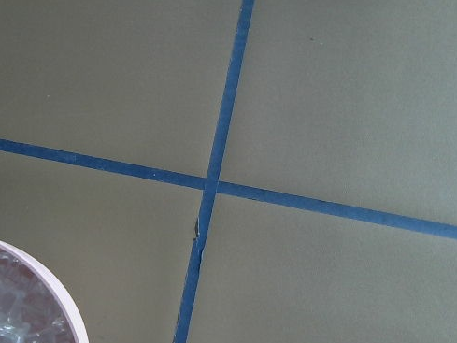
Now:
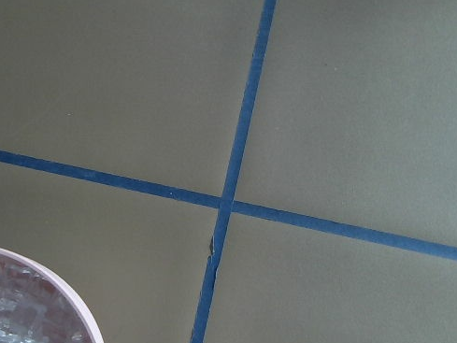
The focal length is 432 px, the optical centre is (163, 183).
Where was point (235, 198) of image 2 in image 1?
[220, 178]
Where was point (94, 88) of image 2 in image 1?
[74, 68]
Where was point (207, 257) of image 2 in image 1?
[193, 240]
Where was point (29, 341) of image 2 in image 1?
[9, 328]
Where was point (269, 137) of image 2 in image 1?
[254, 115]
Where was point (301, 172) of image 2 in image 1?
[287, 150]
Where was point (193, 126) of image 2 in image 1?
[176, 105]
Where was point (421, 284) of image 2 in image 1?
[412, 262]
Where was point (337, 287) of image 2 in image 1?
[326, 267]
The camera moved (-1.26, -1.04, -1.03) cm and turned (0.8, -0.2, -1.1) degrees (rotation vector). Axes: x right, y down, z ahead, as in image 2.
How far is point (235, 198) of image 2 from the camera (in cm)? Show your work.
Match in image 1: (220, 178)
Lens distortion: small
With the camera's turn undone = (220, 178) rotated by (-0.8, 0.2, 1.1) degrees = (222, 185)
Shift in x = 222 - 235 = -13 px
Pixels from centre = 222 - 163 = 59 px
Depth = (focal length × move right - pixels from centre × move ahead) / shift = (432 × (-1.26) - 59 × (-1.03)) / (-13) = (-544.32 - (-60.77)) / (-13) = -483.55 / (-13) = 37.2 cm
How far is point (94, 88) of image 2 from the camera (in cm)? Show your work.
Match in image 1: (74, 68)
Lens distortion: small
With the camera's turn undone = (74, 68) rotated by (-0.8, 0.2, 1.1) degrees = (78, 73)
Shift in x = 78 - 94 = -16 px
Pixels from centre = 78 - 163 = -85 px
Depth = (focal length × move right - pixels from centre × move ahead) / shift = (432 × (-1.26) - (-85) × (-1.03)) / (-16) = (-544.32 - 87.55) / (-16) = -631.87 / (-16) = 39.5 cm
